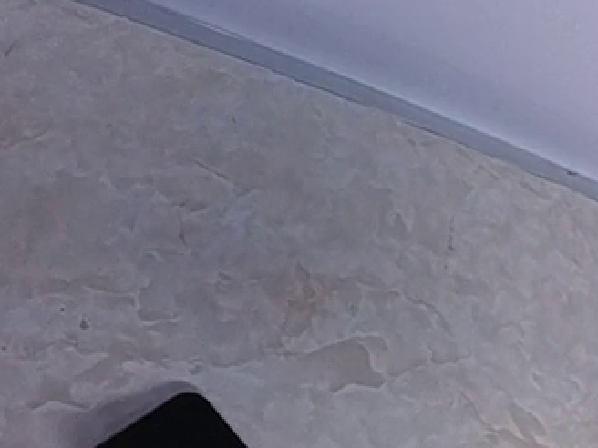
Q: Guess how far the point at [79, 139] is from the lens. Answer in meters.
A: That's 0.356 m.
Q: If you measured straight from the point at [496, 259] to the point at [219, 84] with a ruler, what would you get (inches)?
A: 8.4 in or so.
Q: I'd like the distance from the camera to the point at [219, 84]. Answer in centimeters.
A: Looks like 41.1 cm.
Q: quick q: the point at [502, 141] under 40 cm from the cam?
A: no
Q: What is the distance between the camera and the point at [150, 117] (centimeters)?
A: About 38.1 cm.
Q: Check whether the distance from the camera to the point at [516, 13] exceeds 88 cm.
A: no
